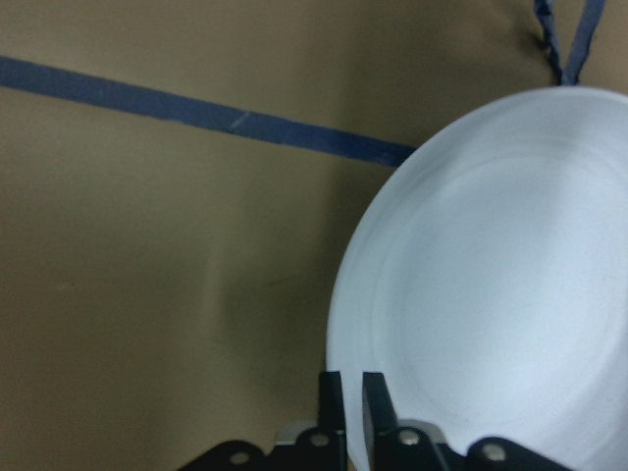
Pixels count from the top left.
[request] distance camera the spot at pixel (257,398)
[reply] 20.3 centimetres
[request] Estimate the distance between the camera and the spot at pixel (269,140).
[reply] 17.7 centimetres
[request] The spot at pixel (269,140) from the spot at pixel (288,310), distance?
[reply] 7.2 centimetres
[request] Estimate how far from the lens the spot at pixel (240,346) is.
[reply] 19.5 centimetres
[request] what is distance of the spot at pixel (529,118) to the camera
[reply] 17.9 centimetres
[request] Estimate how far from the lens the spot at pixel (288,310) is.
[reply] 19.6 centimetres
